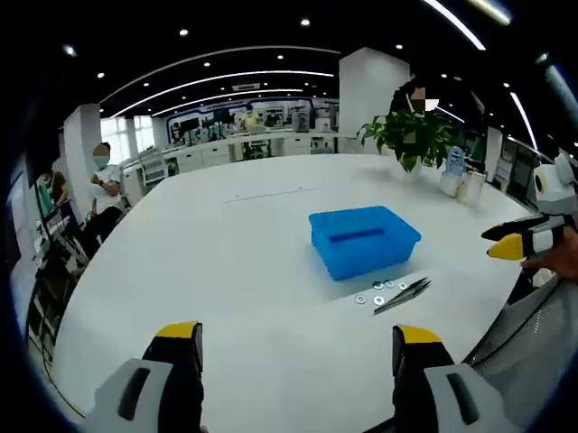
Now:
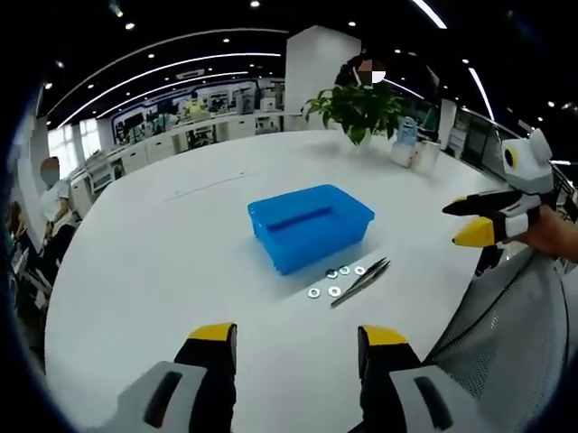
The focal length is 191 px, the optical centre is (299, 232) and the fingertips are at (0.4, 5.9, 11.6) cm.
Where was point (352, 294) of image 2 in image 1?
[394, 305]
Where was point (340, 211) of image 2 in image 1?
[391, 232]
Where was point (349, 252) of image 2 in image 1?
[396, 269]
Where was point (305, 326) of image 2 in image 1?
[349, 327]
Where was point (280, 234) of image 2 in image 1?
[336, 246]
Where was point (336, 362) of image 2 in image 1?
[373, 362]
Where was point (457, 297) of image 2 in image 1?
[488, 321]
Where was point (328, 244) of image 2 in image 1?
[378, 257]
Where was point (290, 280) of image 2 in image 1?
[340, 286]
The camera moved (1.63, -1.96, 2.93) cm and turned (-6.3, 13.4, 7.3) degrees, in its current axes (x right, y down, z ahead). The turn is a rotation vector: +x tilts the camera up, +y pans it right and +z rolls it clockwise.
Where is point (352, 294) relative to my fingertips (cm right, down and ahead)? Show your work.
Same point in image 1: (394, 305)
Lens distortion: too large to triangulate
Estimated depth ≈ 23.2 cm
Right of the camera ≈ 6.9 cm
Down from the camera ≈ 8.0 cm
From the fingertips = (right, down, depth) - fingertips = (6.9, 8.0, 23.2) - (0.4, 5.9, 11.6) = (6.5, 2.1, 11.6) cm
Between the fingers? no
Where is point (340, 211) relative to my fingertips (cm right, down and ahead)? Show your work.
Same point in image 1: (391, 232)
Lens distortion: small
With the camera's turn undone = (391, 232) rotated by (6.3, -13.4, -7.3) degrees = (339, 204)
Parallax in y = 204 - 211 = -7 px, too small to triangulate
Estimated depth ≈ 35.3 cm
Right of the camera ≈ 7.8 cm
Down from the camera ≈ -4.0 cm
From the fingertips = (right, down, depth) - fingertips = (7.8, -4.0, 35.3) - (0.4, 5.9, 11.6) = (7.4, -9.9, 23.7) cm
Between the fingers? no
